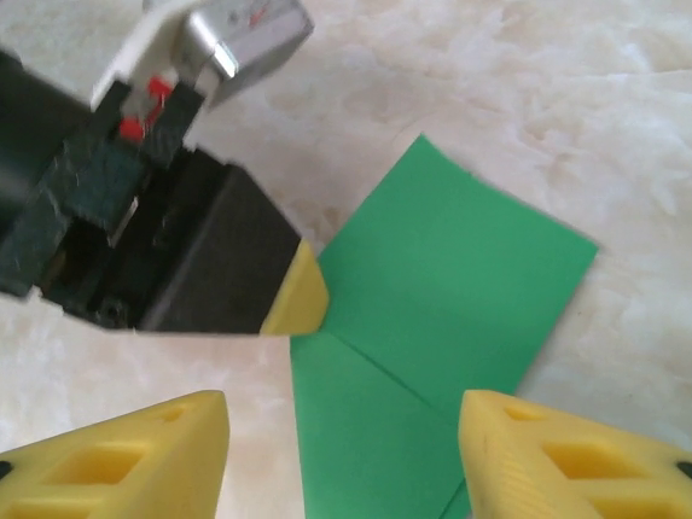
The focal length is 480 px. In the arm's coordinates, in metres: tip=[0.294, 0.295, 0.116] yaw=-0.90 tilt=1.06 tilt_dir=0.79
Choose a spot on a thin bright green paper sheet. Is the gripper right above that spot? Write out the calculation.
Thin bright green paper sheet: pixel (452, 278)
Spot straight below the gripper: (399, 478)
Offset right in the picture: about 0.029 m
Offset up in the picture: about 0.079 m
Picture right, in the arm's axes = (cos(yaw), sin(yaw)) = (cos(-0.90), sin(-0.90)) = (0.622, -0.783)
Picture up, in the arm's axes = (-sin(yaw), cos(yaw)) = (0.783, 0.622)
Move = offset right * picture right + offset up * picture up = 0.029 * (0.622, -0.783) + 0.079 * (0.783, 0.622) = (0.080, 0.026) m
Goal = tip + move = (0.294, 0.295) + (0.080, 0.026) = (0.374, 0.321) m
Length of the move = sqrt(0.080^2 + 0.026^2) = 0.084 m
Lined up (within 0.02 m)? 0.084 >= 0.02, so no
